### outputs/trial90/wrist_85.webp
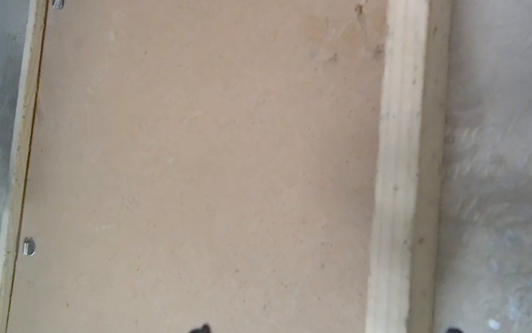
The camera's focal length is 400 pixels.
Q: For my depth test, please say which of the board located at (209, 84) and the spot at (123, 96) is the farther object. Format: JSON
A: {"estimate": "spot at (123, 96)"}
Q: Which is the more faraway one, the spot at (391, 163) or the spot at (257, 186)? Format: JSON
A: {"estimate": "spot at (257, 186)"}
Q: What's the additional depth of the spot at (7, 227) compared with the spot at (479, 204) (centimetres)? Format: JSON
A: {"estimate_cm": 25.5}
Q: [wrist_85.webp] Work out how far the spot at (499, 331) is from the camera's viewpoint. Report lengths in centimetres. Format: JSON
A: {"estimate_cm": 11.6}
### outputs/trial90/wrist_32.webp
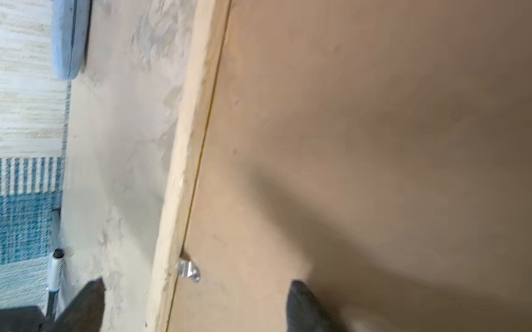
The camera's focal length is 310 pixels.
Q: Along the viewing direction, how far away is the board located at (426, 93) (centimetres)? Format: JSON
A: {"estimate_cm": 8.2}
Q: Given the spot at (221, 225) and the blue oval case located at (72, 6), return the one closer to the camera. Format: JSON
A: {"estimate": "spot at (221, 225)"}
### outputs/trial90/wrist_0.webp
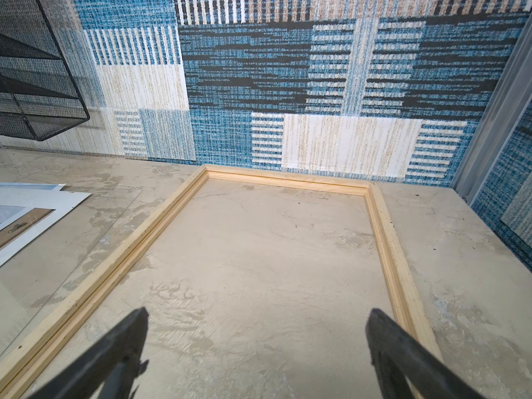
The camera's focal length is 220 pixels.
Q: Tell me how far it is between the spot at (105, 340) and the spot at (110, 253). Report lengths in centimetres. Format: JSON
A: {"estimate_cm": 26.0}
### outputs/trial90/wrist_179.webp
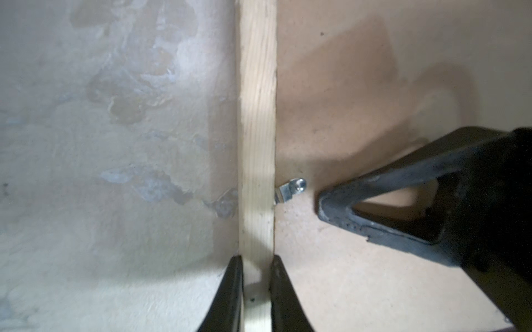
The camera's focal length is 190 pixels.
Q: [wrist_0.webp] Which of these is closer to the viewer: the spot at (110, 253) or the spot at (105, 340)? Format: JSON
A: {"estimate": "spot at (105, 340)"}
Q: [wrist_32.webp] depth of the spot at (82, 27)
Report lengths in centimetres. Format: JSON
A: {"estimate_cm": 30.5}
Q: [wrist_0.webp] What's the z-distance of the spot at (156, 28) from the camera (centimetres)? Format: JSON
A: {"estimate_cm": 41.9}
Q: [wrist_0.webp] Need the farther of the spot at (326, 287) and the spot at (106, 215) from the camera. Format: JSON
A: {"estimate": "spot at (106, 215)"}
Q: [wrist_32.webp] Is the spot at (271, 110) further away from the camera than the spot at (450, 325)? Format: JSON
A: {"estimate": true}
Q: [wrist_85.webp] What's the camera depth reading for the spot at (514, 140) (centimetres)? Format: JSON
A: {"estimate_cm": 11.3}
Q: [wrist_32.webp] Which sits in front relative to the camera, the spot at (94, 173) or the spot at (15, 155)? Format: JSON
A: {"estimate": "spot at (94, 173)"}
